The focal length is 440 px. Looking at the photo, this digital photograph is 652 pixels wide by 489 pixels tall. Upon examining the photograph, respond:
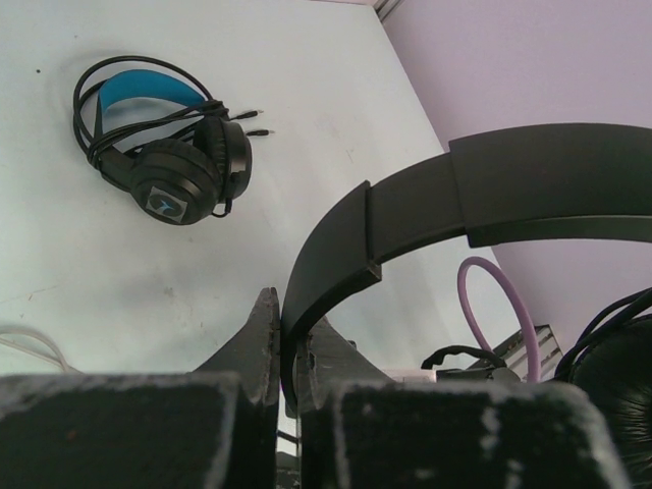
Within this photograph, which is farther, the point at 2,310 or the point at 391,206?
the point at 2,310

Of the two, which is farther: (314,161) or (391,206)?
(314,161)

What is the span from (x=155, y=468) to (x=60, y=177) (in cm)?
52.6

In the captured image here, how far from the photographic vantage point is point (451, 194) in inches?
3.19

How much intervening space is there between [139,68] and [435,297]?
55.9cm

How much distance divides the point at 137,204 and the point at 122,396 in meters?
0.519

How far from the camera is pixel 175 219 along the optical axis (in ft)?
1.592

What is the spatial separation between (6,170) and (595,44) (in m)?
0.820

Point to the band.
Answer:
[525,181]

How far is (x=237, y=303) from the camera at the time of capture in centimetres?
53.4

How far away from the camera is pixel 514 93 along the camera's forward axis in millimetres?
796

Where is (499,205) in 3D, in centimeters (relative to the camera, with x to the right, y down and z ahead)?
(2.9, -0.7, 7.6)

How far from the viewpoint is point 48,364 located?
0.404 metres

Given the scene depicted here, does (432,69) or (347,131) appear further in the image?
(432,69)

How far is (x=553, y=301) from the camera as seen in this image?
0.842m

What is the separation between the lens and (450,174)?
3.30 inches

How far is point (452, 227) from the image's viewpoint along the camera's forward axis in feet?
0.254

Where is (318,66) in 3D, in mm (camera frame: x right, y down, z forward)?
(-14, -307, 758)
